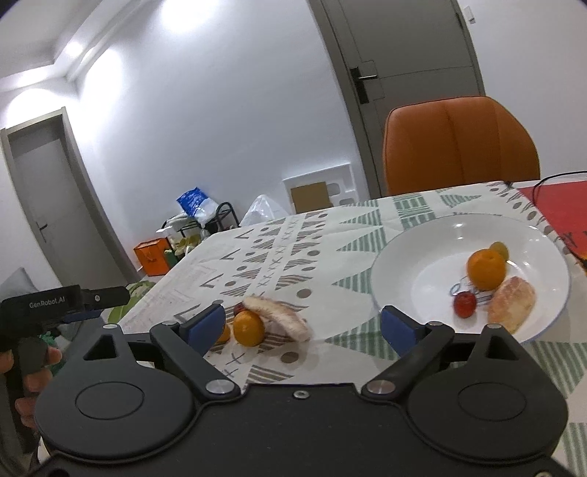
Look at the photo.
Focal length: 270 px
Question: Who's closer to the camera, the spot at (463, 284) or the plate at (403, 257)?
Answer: spot at (463, 284)

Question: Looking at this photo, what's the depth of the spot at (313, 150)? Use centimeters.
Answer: 168.1

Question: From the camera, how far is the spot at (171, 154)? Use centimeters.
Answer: 192.1

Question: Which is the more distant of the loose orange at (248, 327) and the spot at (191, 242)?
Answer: spot at (191, 242)

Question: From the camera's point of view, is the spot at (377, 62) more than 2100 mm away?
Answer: No

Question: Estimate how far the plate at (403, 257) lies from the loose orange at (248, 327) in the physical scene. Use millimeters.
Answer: 184

